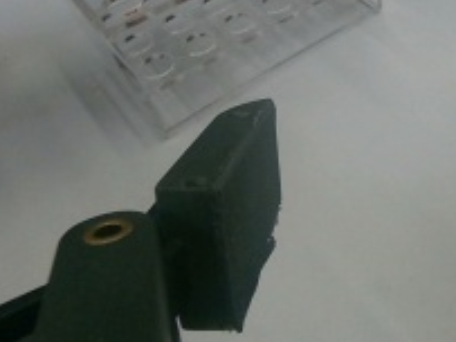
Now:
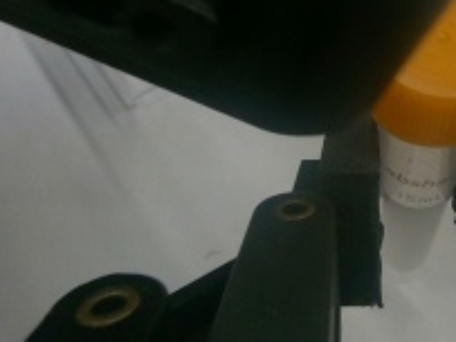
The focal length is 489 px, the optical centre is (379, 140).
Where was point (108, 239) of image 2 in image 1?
hidden
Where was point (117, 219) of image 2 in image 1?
hidden
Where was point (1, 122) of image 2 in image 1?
[56, 157]
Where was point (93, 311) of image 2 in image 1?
on the gripper
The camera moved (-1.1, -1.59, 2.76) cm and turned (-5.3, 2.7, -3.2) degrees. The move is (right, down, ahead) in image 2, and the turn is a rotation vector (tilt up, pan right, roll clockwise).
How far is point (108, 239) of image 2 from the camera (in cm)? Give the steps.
Match in image 1: hidden, so can't triangulate
Depth by eye ≈ 18.4 cm
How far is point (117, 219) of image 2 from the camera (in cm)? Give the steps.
Match in image 1: hidden, so can't triangulate
Depth by eye ≈ 18.9 cm
